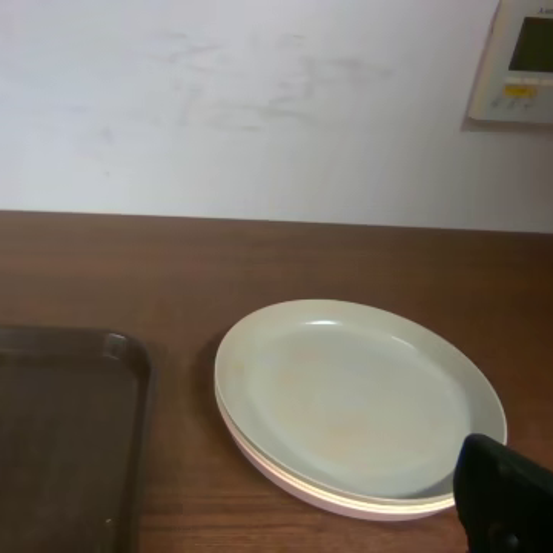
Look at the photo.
To grab the plate at (354, 398), do I steer left or right?
Right.
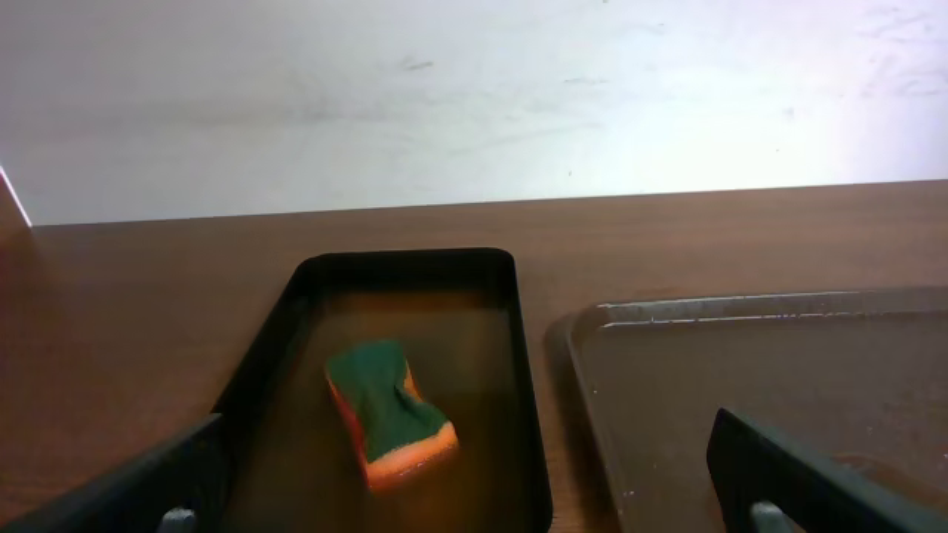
To grab the sponge, do I steer left or right?
Left.
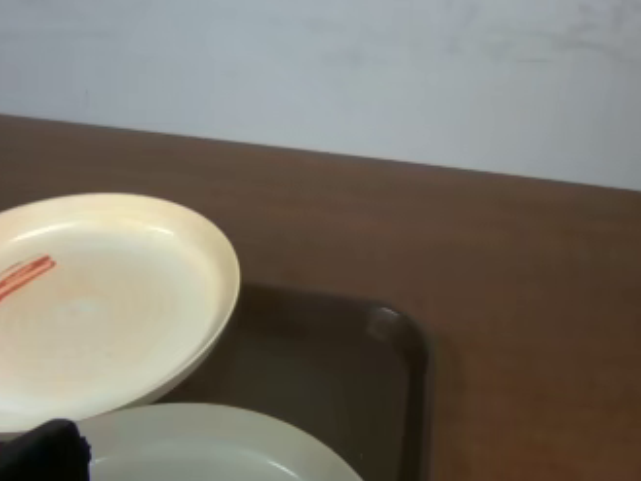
To grab the plate at (51, 316), do I steer left or right?
Left.
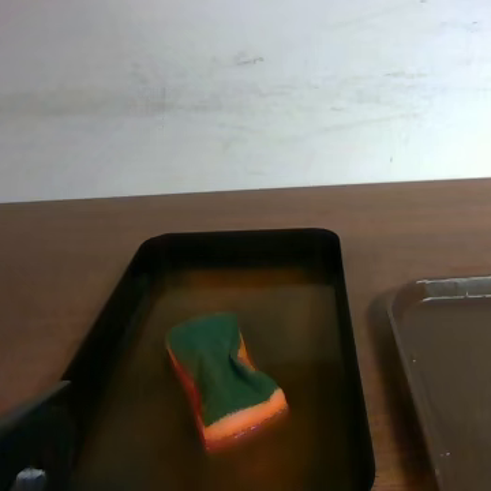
To grab the sponge, do I steer left or right?
Left.
